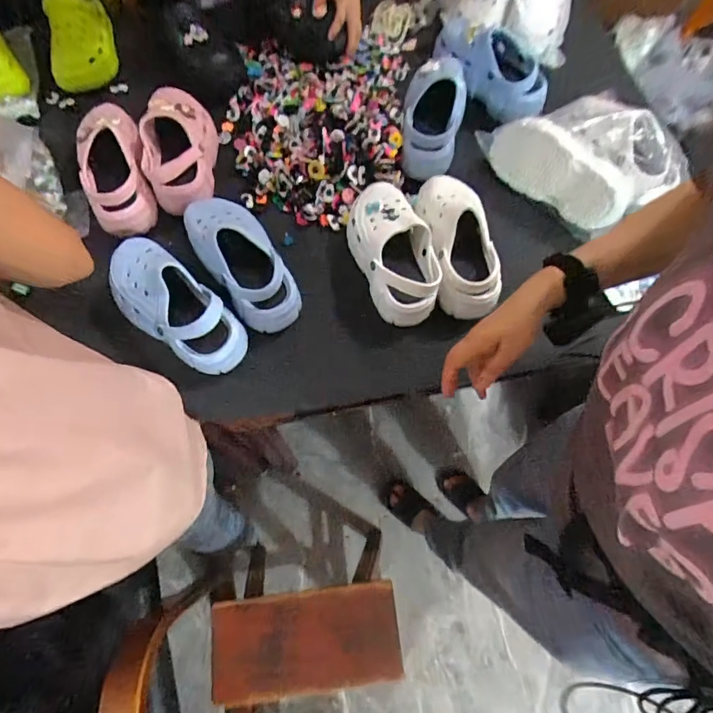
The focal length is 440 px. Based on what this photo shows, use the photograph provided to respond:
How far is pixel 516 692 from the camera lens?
1176mm

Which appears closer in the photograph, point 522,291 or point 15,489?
point 15,489

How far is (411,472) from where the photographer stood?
4.500ft

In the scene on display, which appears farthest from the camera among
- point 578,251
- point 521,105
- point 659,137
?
point 521,105

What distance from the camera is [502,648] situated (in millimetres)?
1209

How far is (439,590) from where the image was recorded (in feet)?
4.155

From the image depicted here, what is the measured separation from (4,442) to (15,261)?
0.183m

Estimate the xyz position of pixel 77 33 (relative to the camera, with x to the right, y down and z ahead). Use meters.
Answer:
(-0.564, -0.655, 0.885)

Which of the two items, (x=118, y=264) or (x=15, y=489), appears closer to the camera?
(x=15, y=489)

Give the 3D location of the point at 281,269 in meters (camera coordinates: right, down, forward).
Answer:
(-0.115, -0.132, 0.664)

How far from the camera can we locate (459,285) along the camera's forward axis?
0.654 meters

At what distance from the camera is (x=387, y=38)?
102.1cm

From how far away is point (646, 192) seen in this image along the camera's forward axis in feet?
2.376

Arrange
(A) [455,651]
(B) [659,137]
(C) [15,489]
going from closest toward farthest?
(C) [15,489] → (B) [659,137] → (A) [455,651]

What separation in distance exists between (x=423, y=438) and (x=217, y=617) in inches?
31.32

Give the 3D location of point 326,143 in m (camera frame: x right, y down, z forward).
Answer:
(-0.052, -0.373, 0.765)

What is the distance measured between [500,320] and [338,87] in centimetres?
60.8

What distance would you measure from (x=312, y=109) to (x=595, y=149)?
1.641ft

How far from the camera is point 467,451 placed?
1402 mm

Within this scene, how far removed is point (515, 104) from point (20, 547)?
1.029 meters

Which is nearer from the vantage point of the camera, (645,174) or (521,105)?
(645,174)

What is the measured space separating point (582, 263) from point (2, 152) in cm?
90.3

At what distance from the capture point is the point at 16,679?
2.583 feet
